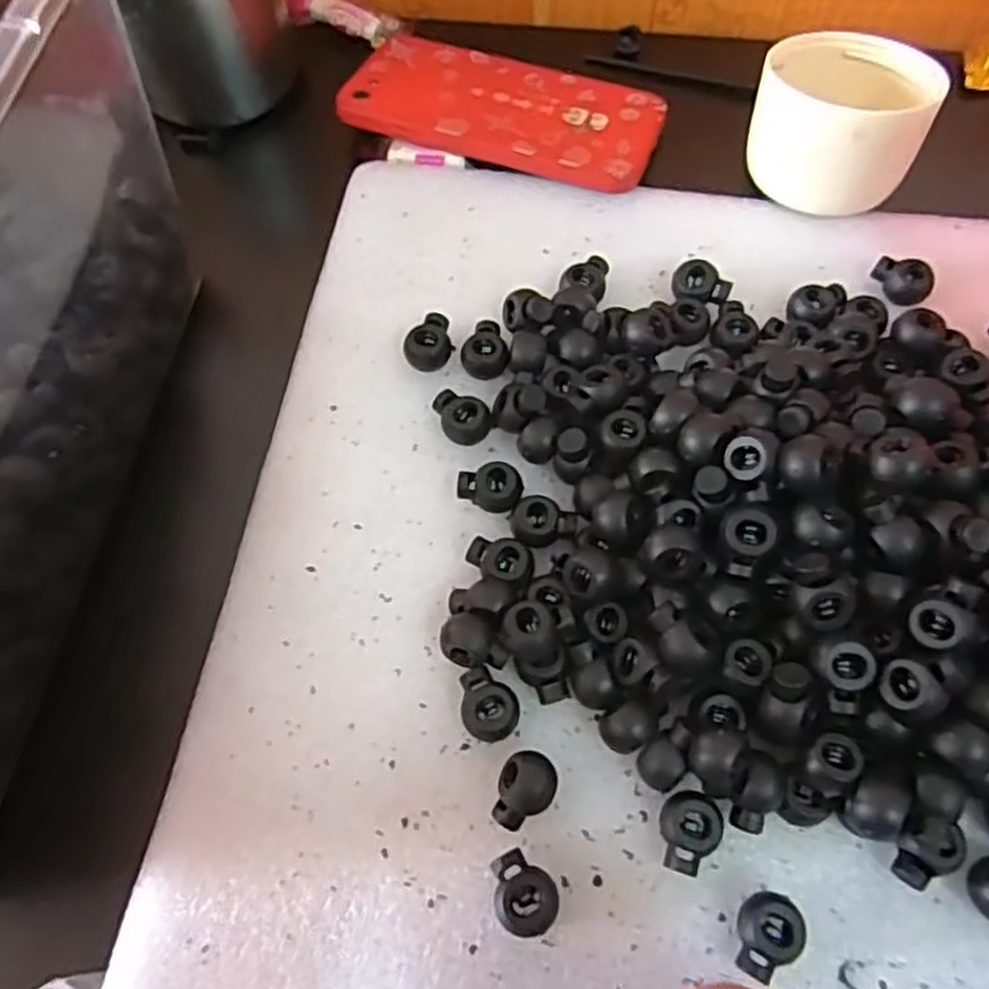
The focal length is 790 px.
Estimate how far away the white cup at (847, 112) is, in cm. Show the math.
Edge pixels: (753, 102), (944, 101)
True span parallel to the image plane ≈ 7.8 cm
Apparent span = √((944 − 753)² + (102 − 101)²) = 191 px
Depth = focal length × true span ÷ apparent span = 790 × 7.8 ÷ 191 = 32.3 cm
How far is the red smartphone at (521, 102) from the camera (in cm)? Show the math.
Edge pixels: (350, 77), (655, 149)
True span parallel to the image plane ≈ 14.0 cm
Apparent span = √((655 − 350)² + (149 − 77)²) = 313 px
Depth = focal length × true span ÷ apparent span = 790 × 14.0 ÷ 313 = 35.3 cm
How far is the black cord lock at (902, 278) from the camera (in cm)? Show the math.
Edge pixels: (870, 275), (934, 275)
True span parallel to the image plane ≈ 2.5 cm
Apparent span = 934 − 870 = 64 px
Depth = focal length × true span ÷ apparent span = 790 × 2.5 ÷ 64 = 30.9 cm
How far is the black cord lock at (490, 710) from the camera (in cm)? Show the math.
Edge pixels: (484, 667), (484, 742)
True span parallel to the image plane ≈ 2.4 cm
Apparent span = 742 − 667 = 75 px
Depth = focal length × true span ÷ apparent span = 790 × 2.4 ÷ 75 = 25.3 cm
